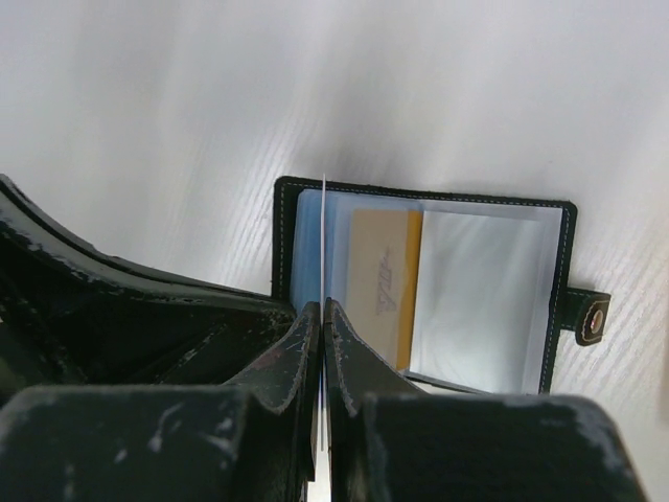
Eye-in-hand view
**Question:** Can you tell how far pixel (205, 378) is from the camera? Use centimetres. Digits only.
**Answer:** 15.9

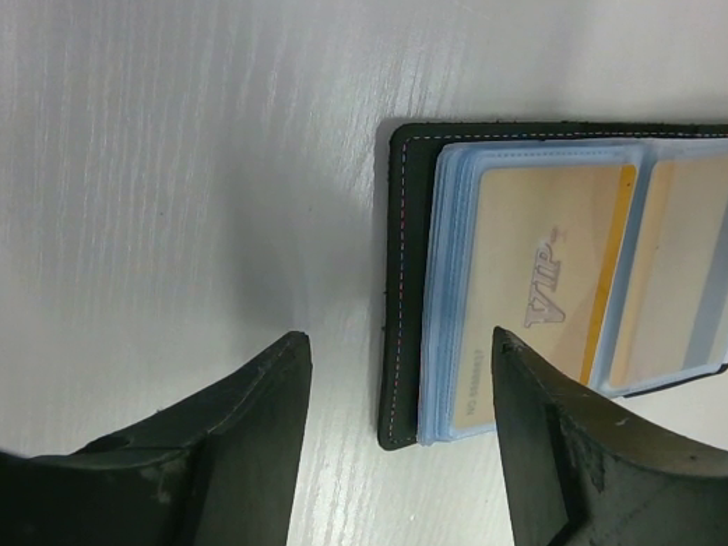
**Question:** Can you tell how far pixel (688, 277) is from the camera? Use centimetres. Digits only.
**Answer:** 18.3

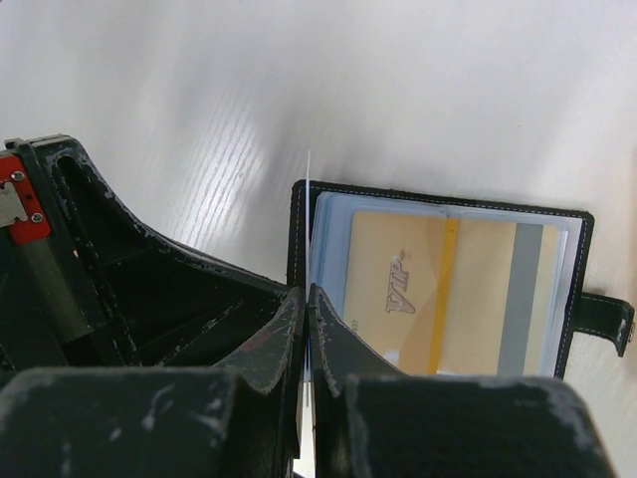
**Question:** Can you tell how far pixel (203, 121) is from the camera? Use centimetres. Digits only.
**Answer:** 23.7

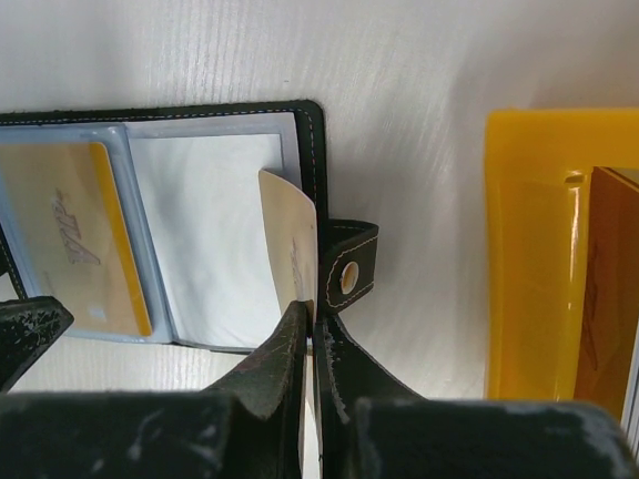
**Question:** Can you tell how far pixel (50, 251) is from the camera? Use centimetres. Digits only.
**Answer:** 18.6

